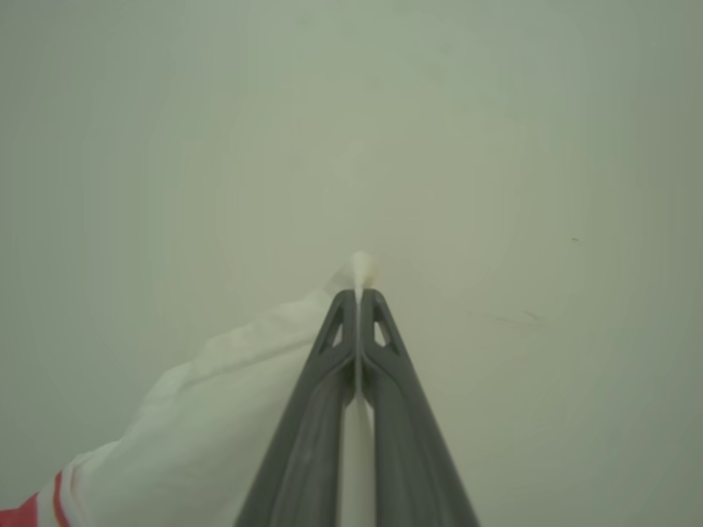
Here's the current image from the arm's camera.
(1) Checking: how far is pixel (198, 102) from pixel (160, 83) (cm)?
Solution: 5
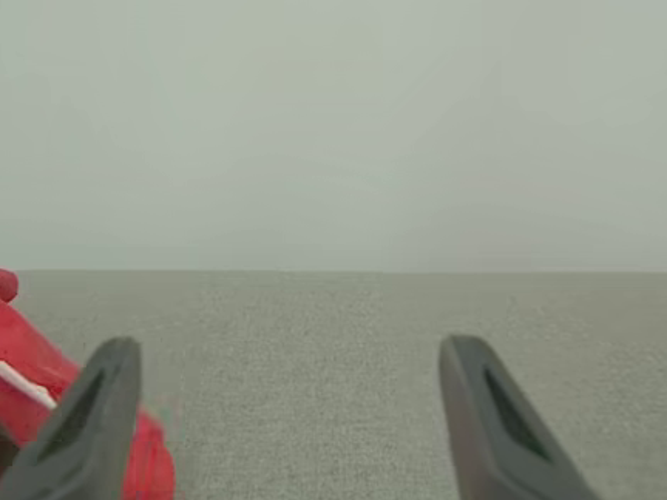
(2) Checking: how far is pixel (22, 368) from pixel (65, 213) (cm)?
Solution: 39
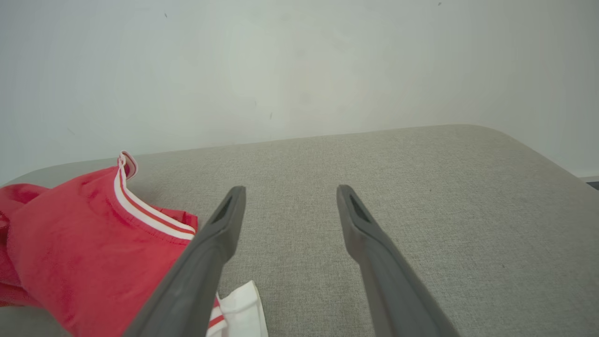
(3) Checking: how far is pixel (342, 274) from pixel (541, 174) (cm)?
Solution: 30
